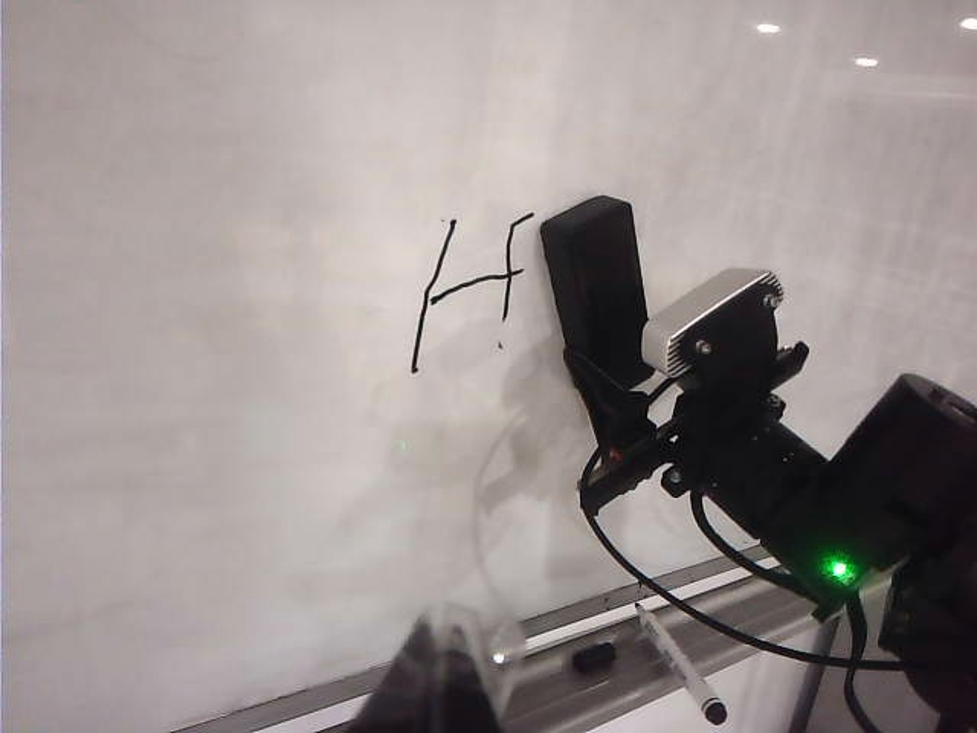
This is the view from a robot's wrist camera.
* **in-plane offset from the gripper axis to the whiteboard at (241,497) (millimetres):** left: 128, down: 155
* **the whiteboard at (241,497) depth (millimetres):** 363
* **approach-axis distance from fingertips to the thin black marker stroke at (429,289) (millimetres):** 287
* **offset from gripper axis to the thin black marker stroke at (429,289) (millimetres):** left: 33, down: 66
